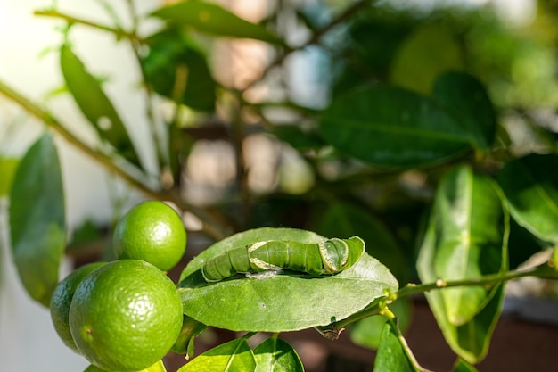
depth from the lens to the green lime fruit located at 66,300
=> 22.8 cm.
